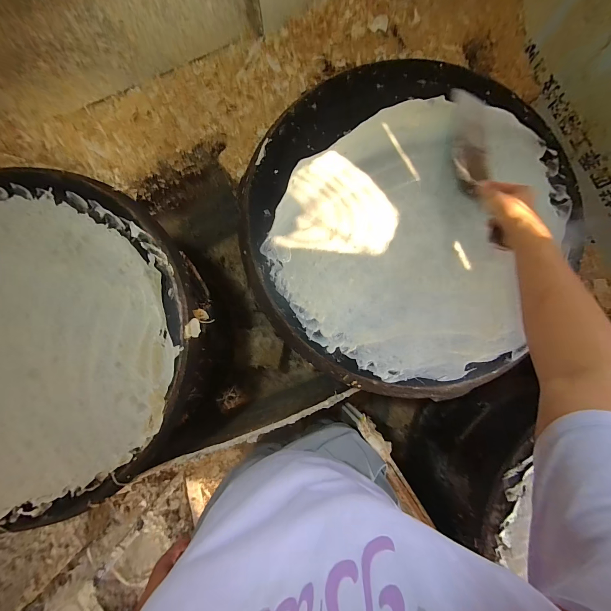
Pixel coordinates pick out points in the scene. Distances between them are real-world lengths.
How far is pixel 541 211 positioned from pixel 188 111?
2.488 ft

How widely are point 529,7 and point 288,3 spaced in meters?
0.527

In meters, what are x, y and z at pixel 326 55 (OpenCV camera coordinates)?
(0.047, -0.574, 0.680)

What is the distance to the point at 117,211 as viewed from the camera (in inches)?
21.31

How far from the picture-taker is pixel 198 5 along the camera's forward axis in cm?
59.1

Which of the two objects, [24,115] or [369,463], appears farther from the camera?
[24,115]

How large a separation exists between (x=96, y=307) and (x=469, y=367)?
0.663 metres

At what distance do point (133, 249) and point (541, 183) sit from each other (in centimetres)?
74.9

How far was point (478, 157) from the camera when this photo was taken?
1.641ft

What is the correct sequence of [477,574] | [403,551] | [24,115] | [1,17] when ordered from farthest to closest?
[24,115], [1,17], [403,551], [477,574]

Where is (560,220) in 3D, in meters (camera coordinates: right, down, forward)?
(0.454, -0.150, 0.527)

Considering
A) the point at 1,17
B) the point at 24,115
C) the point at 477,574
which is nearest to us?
the point at 477,574

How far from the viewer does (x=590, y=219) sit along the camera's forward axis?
74.1 cm

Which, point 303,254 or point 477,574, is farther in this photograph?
point 303,254

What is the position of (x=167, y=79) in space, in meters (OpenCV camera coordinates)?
(-0.316, -0.516, 0.677)

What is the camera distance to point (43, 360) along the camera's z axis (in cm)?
50.5

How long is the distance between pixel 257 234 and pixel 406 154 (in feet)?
1.004

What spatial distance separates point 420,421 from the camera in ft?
2.989

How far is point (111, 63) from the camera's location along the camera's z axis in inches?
24.04

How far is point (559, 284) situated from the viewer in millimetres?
323

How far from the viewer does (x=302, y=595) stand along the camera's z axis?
0.634ft

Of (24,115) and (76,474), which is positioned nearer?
(76,474)

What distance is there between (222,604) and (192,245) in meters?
1.160
